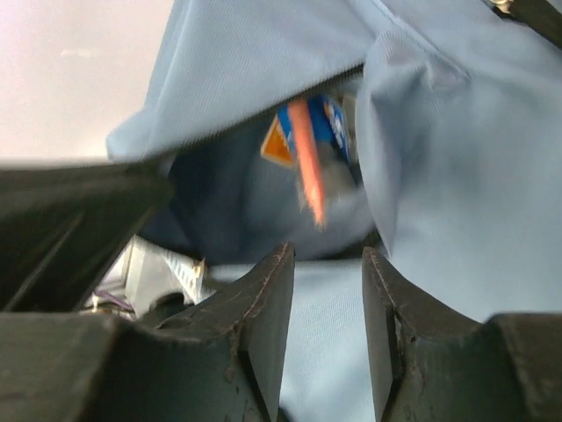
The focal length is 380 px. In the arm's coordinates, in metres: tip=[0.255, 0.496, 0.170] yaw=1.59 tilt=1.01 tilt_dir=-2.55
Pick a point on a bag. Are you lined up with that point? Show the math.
Bag: pixel (529, 193)
Where the gripper would land if lowered straight down: (422, 233)
Error right in the picture: about 0.052 m
Error up in the picture: about 0.023 m
Picture right, in the arm's axes = (cos(yaw), sin(yaw)) = (cos(1.59), sin(1.59)) = (-0.019, 1.000)
Picture up, in the arm's axes = (-sin(yaw), cos(yaw)) = (-1.000, -0.019)
Move = error right * picture right + error up * picture up = 0.052 * (-0.019, 1.000) + 0.023 * (-1.000, -0.019) = (-0.024, 0.052) m
Goal = tip + move = (0.255, 0.496) + (-0.024, 0.052) = (0.231, 0.548) m
Length of the move = sqrt((-0.024)^2 + 0.052^2) = 0.057 m
Lined up (within 0.02 m)? 0.057 >= 0.02, so no
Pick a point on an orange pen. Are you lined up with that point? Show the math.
Orange pen: pixel (299, 113)
Where the gripper would land if lowered straight down: (422, 233)
Error right in the picture: about -0.063 m
Error up in the picture: about 0.067 m
Picture right, in the arm's axes = (cos(yaw), sin(yaw)) = (cos(1.59), sin(1.59)) = (-0.019, 1.000)
Picture up, in the arm's axes = (-sin(yaw), cos(yaw)) = (-1.000, -0.019)
Move = error right * picture right + error up * picture up = -0.063 * (-0.019, 1.000) + 0.067 * (-1.000, -0.019) = (-0.066, -0.064) m
Goal = tip + move = (0.255, 0.496) + (-0.066, -0.064) = (0.189, 0.432) m
Length of the move = sqrt((-0.066)^2 + (-0.064)^2) = 0.092 m
Lined up (within 0.02 m)? 0.092 >= 0.02, so no
